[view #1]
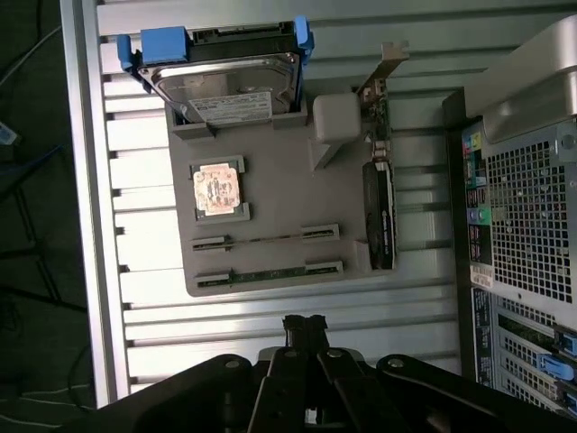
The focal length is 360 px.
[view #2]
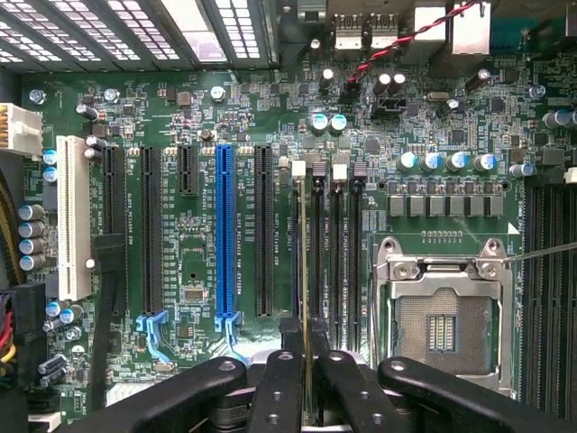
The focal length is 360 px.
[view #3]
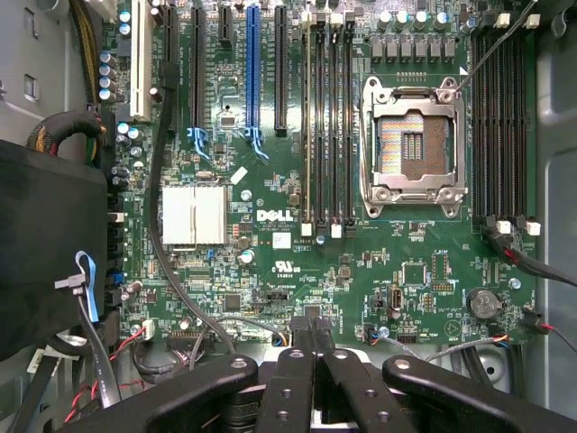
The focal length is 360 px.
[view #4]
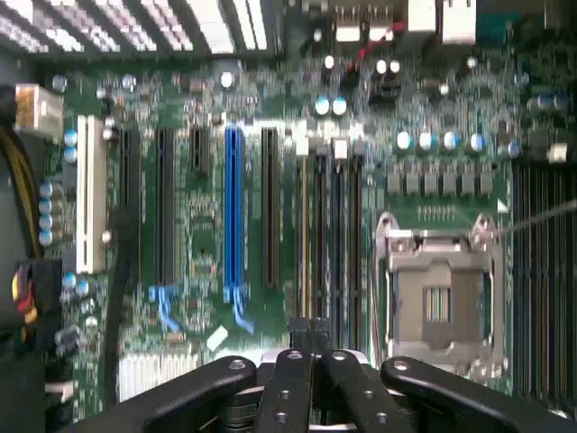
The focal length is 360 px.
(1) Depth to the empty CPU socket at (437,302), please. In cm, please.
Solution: 20.3
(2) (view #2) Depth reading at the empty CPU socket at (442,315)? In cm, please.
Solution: 19.2
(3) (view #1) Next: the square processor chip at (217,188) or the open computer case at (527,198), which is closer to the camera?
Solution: open computer case
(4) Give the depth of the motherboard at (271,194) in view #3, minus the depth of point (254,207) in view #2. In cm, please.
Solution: 7.2
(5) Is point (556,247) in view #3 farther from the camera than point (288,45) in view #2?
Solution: Yes
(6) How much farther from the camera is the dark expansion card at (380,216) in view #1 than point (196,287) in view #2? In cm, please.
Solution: 9.1
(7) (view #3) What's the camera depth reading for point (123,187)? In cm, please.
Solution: 26.5
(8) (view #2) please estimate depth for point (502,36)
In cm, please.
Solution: 18.3
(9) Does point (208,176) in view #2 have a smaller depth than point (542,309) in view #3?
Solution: Yes
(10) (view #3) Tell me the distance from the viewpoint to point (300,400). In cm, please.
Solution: 8.1
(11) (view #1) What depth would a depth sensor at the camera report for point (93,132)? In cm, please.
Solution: 36.7
